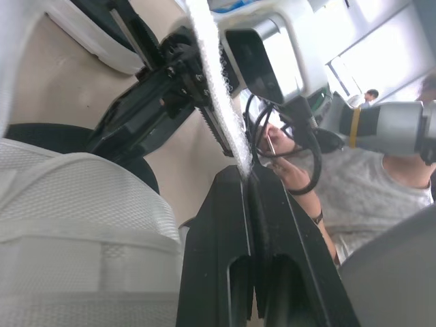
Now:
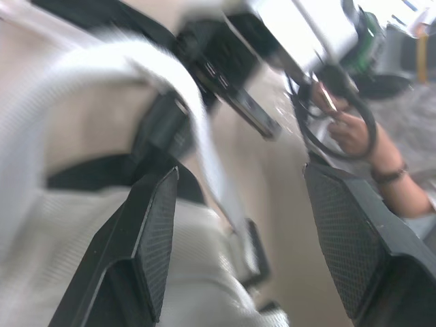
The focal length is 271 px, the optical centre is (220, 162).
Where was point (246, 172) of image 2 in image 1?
[195, 185]
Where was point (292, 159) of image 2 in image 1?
hidden
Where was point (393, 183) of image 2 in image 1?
hidden
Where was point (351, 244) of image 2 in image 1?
on the gripper
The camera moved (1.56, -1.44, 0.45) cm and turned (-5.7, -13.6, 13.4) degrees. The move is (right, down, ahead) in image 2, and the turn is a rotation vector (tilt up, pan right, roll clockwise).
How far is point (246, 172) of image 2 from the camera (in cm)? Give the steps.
Same point in image 1: (195, 185)
Lens distortion: small
With the camera's turn undone = (195, 185) rotated by (5.7, 13.6, -13.4) degrees = (262, 156)
Disparity in x = 262 - 246 = 16 px
Pixels from centre = 262 - 220 = 42 px
Depth = (focal length × move right - pixels from centre × move ahead) / disparity = (271 × 1.56 - 42 × 0.45) / 16 = (422.76 - 18.9) / 16 = 403.86 / 16 = 25.2 cm
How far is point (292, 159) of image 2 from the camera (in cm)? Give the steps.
Same point in image 1: hidden, so can't triangulate
Estimated depth ≈ 30.5 cm
